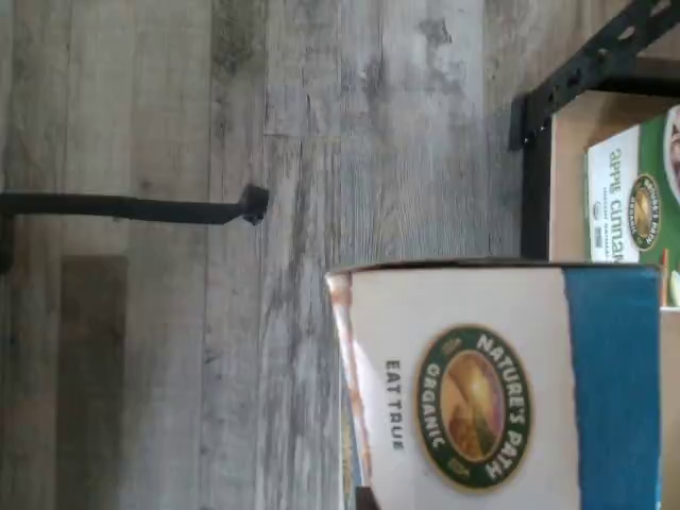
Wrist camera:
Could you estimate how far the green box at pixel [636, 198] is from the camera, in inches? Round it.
Roughly 17 inches from the viewpoint.
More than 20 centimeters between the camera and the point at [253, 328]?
Yep.
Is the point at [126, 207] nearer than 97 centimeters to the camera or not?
Yep.
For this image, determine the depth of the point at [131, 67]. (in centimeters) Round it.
Roughly 57 centimeters from the viewpoint.
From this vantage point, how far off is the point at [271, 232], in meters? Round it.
Estimated at 0.57 meters.
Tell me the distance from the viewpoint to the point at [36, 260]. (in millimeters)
The depth is 553 millimeters.
